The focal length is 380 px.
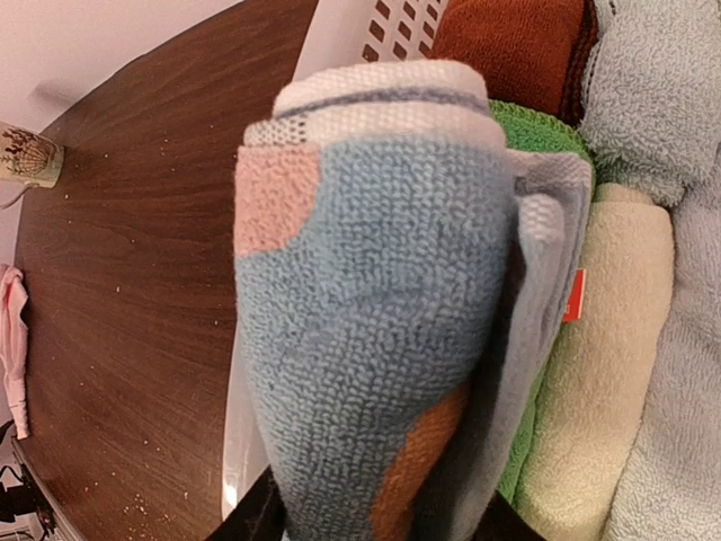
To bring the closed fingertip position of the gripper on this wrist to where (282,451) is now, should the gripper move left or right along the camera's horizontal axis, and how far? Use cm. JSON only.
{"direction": "left", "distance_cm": 2.0}

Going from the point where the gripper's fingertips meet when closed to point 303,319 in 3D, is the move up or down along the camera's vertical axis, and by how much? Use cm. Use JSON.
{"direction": "up", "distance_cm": 4.4}

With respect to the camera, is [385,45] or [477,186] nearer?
[477,186]

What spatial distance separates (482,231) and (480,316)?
1.6cm

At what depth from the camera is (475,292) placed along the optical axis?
0.221ft

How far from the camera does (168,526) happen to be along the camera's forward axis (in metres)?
0.27

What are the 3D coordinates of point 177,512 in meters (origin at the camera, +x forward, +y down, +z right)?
(0.266, 0.219, -0.169)

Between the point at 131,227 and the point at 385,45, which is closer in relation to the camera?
the point at 385,45

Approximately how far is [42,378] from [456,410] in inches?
26.52

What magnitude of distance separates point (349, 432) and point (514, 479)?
73mm

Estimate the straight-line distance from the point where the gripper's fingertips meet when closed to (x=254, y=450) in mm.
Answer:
35

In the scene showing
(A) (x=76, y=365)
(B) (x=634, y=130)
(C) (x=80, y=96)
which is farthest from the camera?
(C) (x=80, y=96)

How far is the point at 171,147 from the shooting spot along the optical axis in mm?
306

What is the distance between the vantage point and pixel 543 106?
0.11 metres

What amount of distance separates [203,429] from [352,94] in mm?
270

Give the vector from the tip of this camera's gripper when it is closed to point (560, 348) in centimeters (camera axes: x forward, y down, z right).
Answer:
(1.3, -3.0, 5.8)

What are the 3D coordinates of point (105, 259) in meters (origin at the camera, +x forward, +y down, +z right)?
(0.346, -0.009, -0.281)

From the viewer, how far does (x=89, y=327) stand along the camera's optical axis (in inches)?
14.00

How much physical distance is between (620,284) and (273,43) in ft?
0.95

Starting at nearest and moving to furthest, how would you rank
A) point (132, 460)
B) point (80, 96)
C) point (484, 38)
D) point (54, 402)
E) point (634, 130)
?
point (634, 130)
point (484, 38)
point (132, 460)
point (54, 402)
point (80, 96)

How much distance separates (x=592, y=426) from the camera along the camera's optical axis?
0.10 metres

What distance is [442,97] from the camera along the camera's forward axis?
2.62 inches

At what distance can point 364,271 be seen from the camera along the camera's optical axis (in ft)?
0.23

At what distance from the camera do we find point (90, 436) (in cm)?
34.9

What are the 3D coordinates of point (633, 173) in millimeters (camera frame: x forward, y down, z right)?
(99, -30, 86)

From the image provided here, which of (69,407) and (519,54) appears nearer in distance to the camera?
(519,54)
